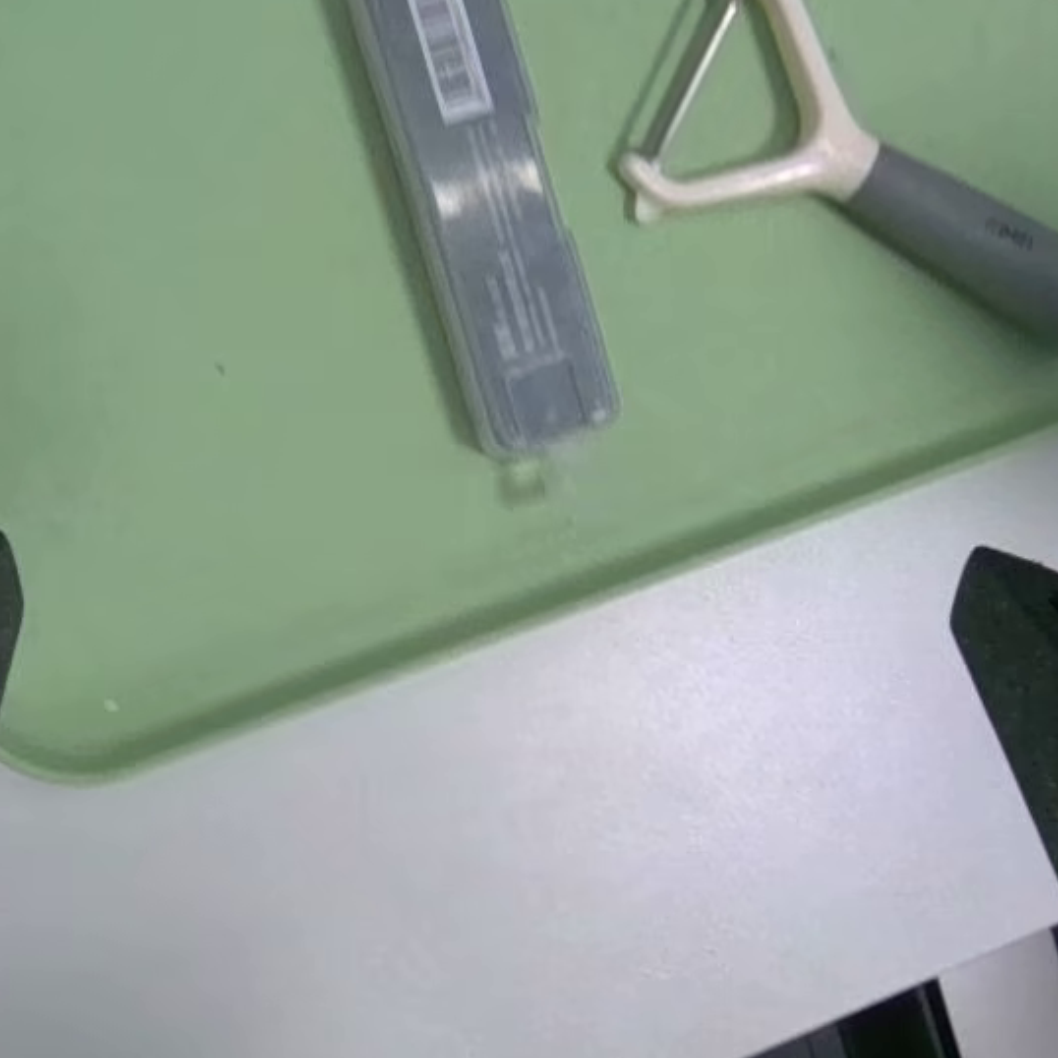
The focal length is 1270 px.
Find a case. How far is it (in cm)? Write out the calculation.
Location: (478, 207)
Edge pixels: (407, 215), (547, 174)
Size in the image = sqrt((547 - 407)^2 + (215 - 174)^2) = 146 px
Actual size ≈ 3.6 cm
Depth = focal length * actual size / size in the image = 1270 * 3.6 / 146 = 31.3 cm
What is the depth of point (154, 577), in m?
0.317
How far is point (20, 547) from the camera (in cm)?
31.0
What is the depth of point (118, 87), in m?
0.304
